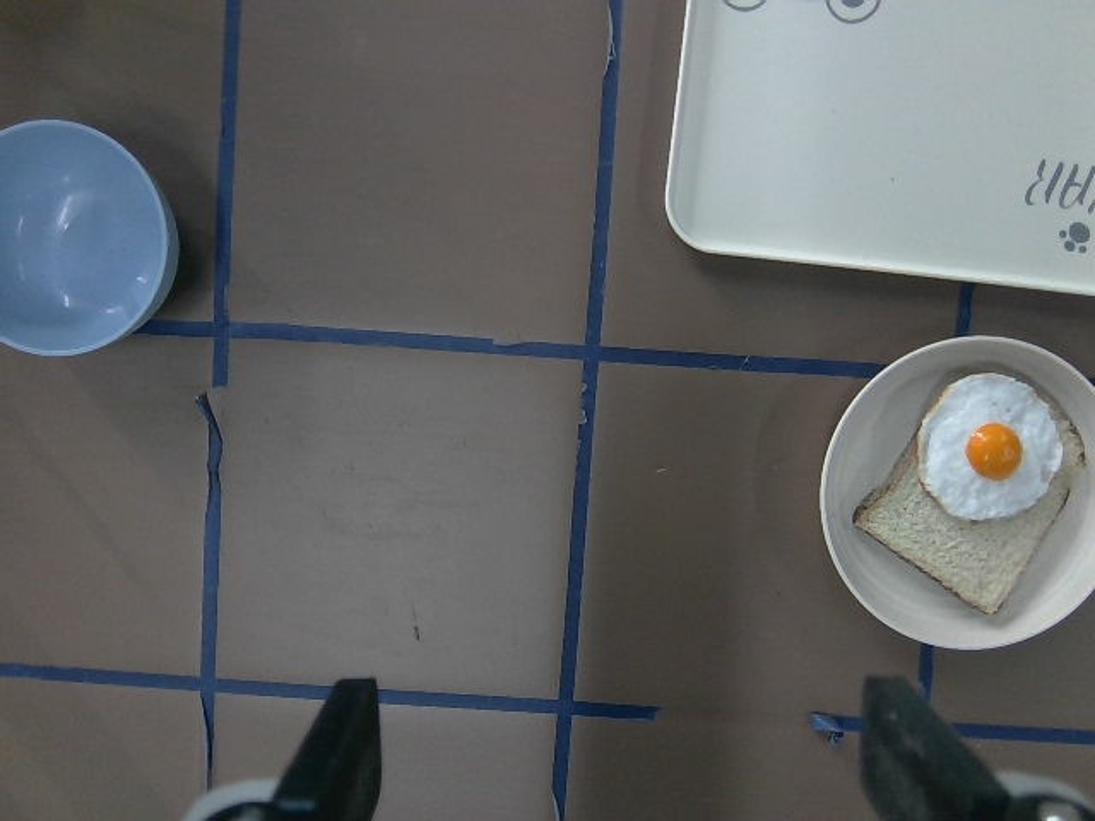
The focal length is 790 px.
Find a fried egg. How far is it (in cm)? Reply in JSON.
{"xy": [989, 448], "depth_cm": 48.8}
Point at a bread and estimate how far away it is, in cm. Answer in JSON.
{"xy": [979, 560], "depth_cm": 50.6}
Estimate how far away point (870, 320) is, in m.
0.515
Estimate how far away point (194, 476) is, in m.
0.522
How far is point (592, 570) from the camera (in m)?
0.526
